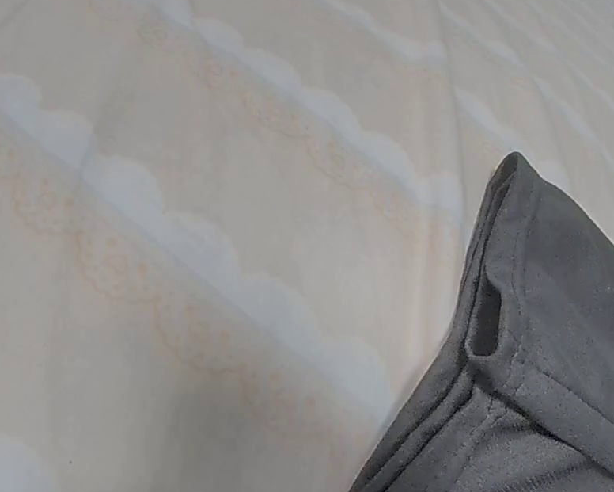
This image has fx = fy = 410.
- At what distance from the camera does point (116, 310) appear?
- Close to 9.6 centimetres.
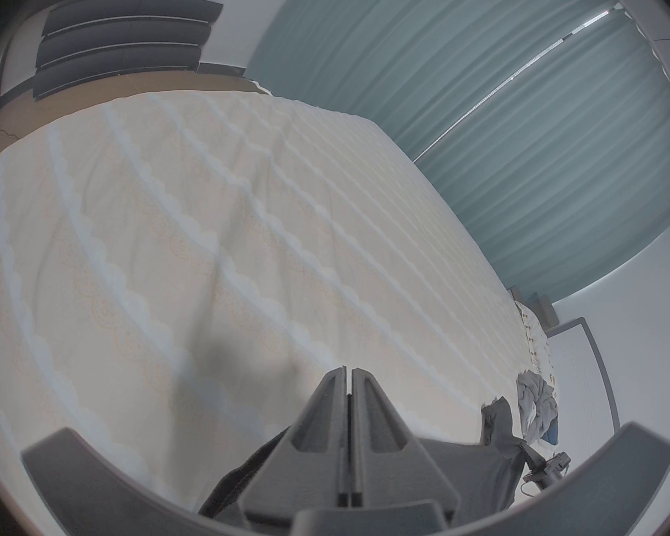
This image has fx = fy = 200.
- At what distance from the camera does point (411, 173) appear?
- Close to 79.3 centimetres.
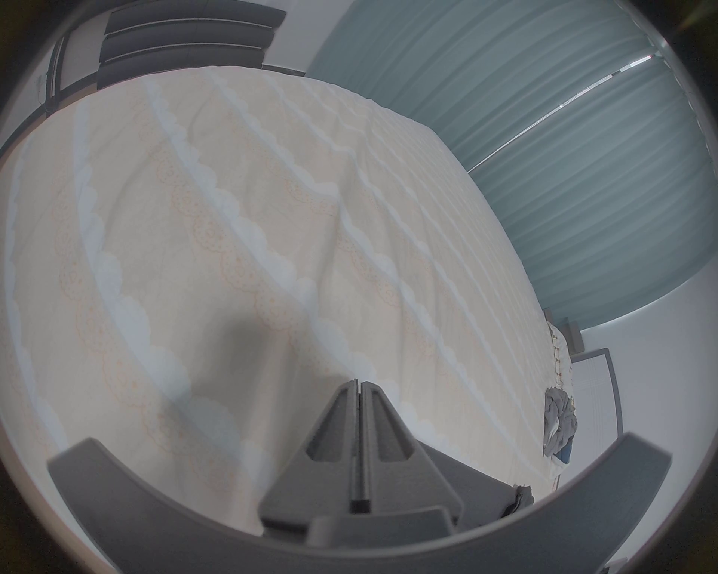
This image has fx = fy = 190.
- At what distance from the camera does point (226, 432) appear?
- Close to 6.3 centimetres.
